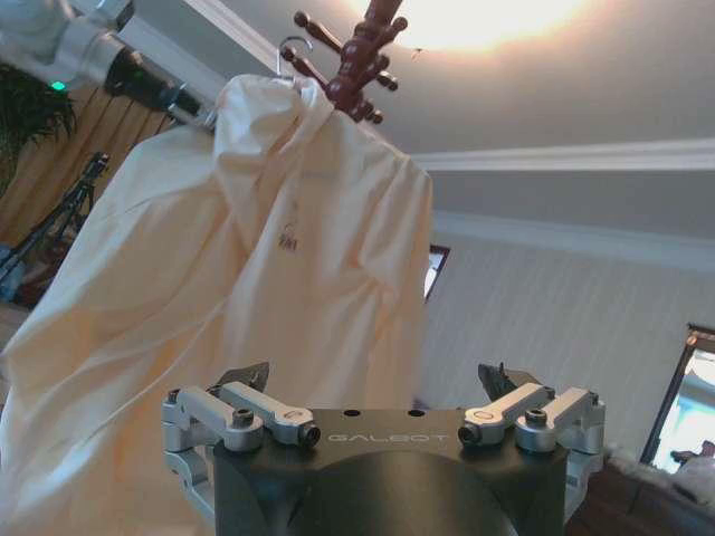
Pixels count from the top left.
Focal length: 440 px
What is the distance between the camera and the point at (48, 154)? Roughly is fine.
388 centimeters
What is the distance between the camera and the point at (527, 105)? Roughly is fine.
267 centimeters
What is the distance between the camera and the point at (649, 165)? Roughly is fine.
249 centimeters
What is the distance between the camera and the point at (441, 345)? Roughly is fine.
436 centimeters
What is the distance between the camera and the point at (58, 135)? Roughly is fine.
391 centimeters
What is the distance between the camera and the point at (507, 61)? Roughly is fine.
238 centimeters
